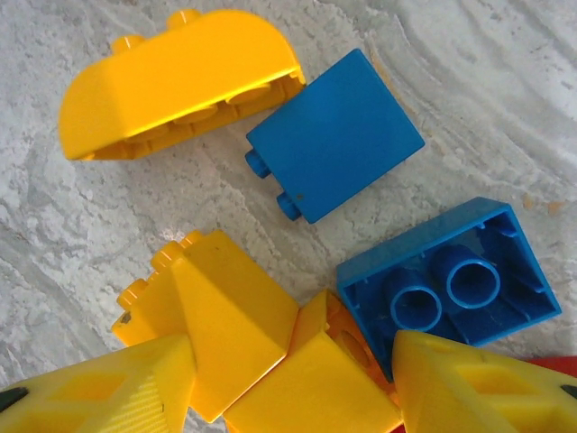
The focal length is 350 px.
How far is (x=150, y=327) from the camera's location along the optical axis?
3.68 inches

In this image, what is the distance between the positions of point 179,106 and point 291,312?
2.69 inches

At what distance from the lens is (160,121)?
84 mm

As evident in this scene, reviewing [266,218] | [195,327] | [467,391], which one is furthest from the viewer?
[266,218]

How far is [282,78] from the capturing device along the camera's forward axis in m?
0.087

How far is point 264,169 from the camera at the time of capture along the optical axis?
103 mm

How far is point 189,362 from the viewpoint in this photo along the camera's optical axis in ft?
0.297

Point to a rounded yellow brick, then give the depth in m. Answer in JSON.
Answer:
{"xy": [176, 81], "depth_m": 0.082}

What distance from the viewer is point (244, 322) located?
91mm

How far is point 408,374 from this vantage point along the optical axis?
8.3 cm

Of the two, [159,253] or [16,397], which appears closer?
[16,397]

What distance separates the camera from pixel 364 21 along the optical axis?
10.4 cm

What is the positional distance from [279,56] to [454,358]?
0.076 meters

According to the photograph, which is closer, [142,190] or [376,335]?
[376,335]

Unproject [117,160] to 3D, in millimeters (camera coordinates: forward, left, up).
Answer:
(121, 59, 20)

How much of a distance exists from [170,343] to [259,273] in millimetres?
38

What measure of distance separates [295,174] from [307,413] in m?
0.064

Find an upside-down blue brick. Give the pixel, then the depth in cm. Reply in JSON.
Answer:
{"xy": [442, 280], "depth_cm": 9.7}

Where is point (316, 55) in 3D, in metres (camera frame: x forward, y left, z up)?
(0.107, -0.008, 0.049)
